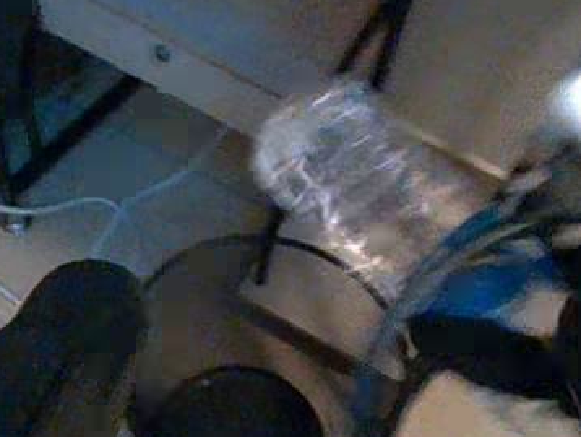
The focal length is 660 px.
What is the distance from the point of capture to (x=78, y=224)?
85.9 cm

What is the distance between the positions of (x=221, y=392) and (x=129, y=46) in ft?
1.299

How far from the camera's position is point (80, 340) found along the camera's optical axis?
7.4 cm

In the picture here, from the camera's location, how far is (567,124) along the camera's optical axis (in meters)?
0.142

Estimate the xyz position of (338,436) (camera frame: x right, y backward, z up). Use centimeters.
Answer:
(5.6, -75.7, -25.4)

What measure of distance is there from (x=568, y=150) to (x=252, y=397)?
2.208ft

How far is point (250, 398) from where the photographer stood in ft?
2.521

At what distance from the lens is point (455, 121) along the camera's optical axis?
900 mm

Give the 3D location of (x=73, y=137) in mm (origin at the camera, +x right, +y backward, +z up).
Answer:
(-296, -913, 110)

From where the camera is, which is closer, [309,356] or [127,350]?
[127,350]

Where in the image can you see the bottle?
(365, 174)

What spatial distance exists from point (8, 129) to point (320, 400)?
0.512 metres

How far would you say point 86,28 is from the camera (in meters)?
0.673

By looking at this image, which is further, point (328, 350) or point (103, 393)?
point (328, 350)

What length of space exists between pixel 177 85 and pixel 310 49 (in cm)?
14.2

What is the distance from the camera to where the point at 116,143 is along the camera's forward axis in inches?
36.64

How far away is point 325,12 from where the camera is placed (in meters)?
0.643
